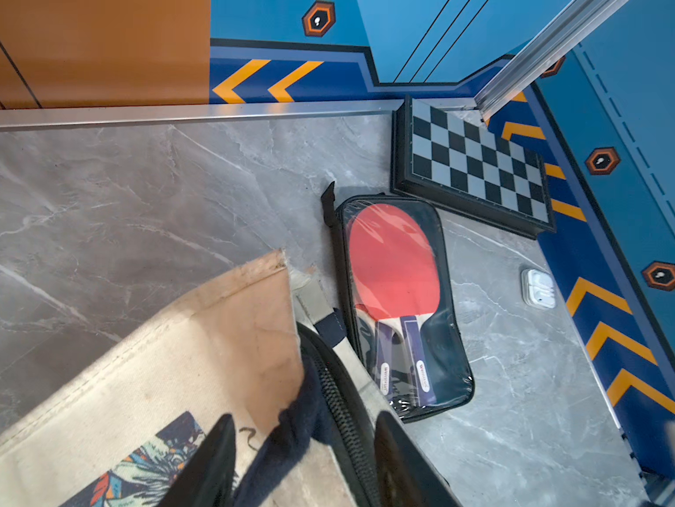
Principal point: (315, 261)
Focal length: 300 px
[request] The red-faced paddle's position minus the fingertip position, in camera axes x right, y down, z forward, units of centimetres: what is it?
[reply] 11.7, -5.3, 31.6
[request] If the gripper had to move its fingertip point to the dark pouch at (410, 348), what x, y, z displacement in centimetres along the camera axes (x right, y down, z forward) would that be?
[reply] 13.6, 6.0, 30.0
